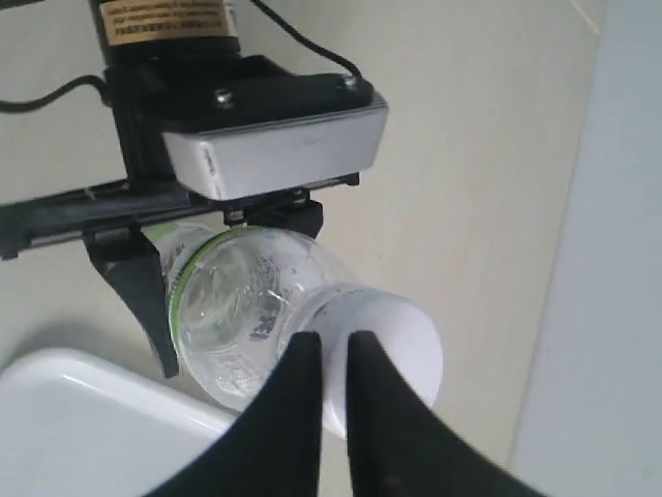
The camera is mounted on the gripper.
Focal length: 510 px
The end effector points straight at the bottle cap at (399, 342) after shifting 15 millimeters right and 7 millimeters up.
